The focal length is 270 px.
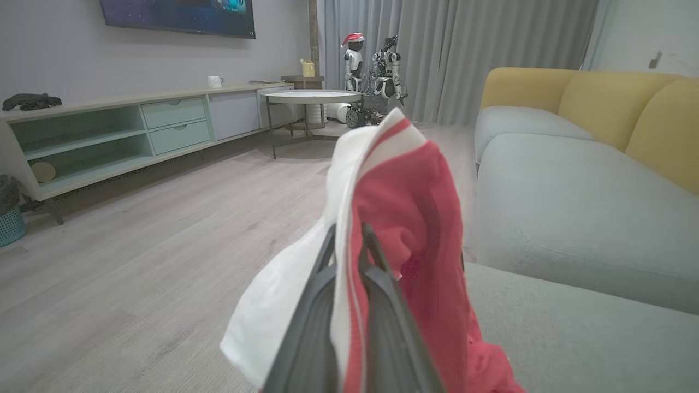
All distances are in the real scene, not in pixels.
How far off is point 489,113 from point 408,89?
1725 mm

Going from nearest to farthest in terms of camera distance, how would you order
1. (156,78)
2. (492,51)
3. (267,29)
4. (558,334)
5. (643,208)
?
(558,334), (643,208), (156,78), (267,29), (492,51)

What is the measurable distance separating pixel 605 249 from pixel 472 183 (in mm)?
1256

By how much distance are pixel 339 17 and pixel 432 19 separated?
1205 millimetres

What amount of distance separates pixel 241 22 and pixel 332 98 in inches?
46.94

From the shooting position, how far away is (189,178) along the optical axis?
1.720 m

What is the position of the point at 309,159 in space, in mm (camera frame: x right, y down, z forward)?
(-314, -385, 2084)

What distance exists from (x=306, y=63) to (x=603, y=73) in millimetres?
2486

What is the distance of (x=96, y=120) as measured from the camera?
150.0 centimetres

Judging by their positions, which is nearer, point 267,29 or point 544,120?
point 544,120

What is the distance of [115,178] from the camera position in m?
1.725

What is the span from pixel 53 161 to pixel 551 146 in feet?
8.113

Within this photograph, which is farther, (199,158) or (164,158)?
(199,158)

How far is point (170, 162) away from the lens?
201.8 centimetres

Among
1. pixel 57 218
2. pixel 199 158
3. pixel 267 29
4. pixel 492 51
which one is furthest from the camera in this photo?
pixel 492 51

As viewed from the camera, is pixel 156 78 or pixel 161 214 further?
pixel 156 78

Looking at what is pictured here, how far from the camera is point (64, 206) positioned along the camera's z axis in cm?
136.1

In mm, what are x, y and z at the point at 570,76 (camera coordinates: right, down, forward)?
(1818, -1086, 2112)

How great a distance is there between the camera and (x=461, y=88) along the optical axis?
10.773ft

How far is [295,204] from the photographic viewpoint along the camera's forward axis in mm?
1396

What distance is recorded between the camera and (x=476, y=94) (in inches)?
127.78

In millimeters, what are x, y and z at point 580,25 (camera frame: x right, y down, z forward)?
(2401, -1898, 2614)

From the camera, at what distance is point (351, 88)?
3357mm
